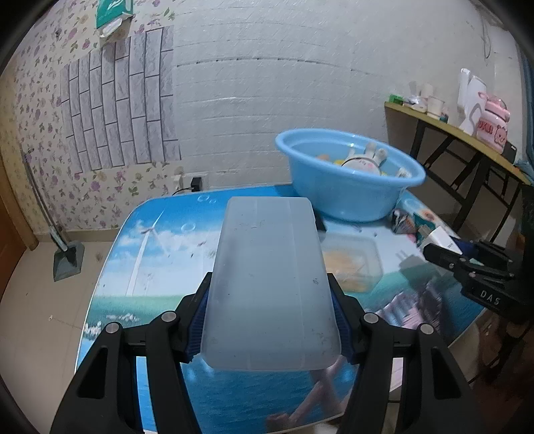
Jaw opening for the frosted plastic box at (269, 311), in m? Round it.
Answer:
0.06 m.
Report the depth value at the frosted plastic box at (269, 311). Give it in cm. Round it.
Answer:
9 cm.
